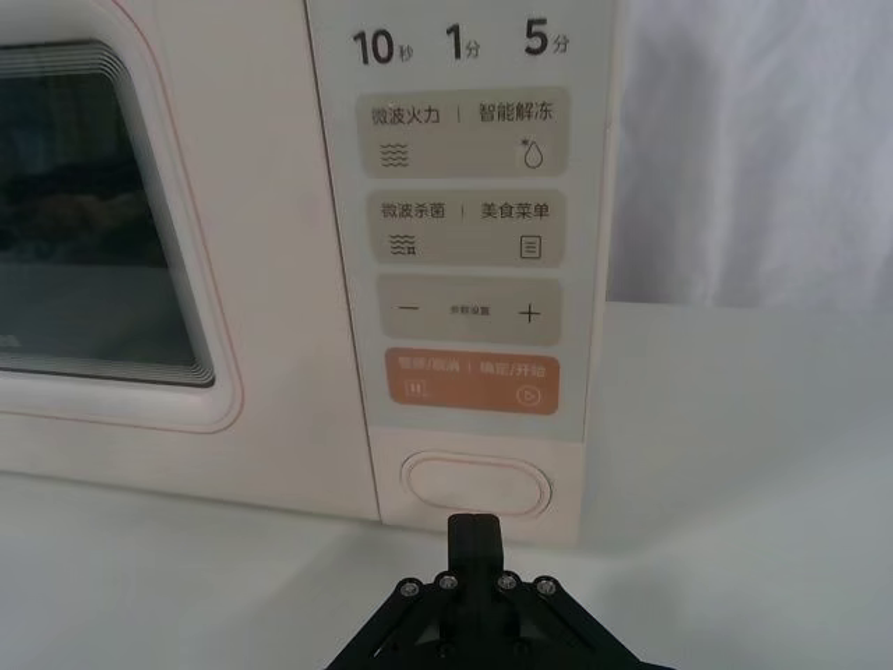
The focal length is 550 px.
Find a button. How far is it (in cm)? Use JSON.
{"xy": [507, 487], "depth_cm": 20.5}
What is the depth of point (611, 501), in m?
0.254
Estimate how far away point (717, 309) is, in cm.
42.3
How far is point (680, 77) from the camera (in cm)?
43.2
